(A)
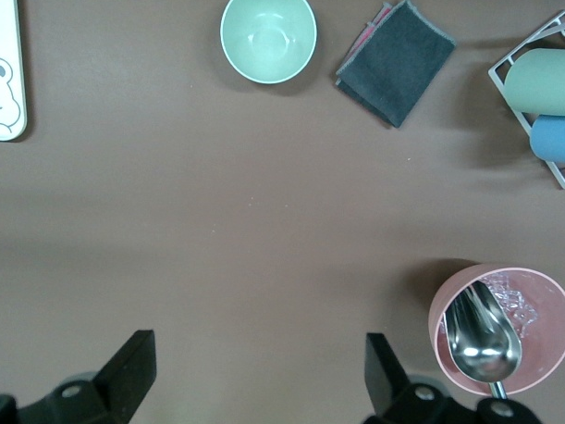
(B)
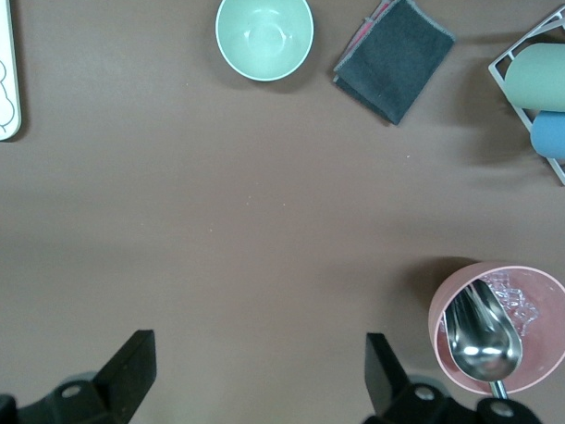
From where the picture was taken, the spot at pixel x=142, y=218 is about 54.2 cm away.
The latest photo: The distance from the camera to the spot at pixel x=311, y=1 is 47.9 cm.
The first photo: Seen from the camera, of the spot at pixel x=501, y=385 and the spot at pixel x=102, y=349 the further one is the spot at pixel x=102, y=349.
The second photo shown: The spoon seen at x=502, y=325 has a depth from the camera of 50.1 cm.
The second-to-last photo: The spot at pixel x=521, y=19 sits 49.3 cm from the camera.
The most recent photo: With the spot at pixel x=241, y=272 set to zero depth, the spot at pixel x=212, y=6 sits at -8.4 cm.
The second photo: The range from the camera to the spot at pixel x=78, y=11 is 47.8 cm.
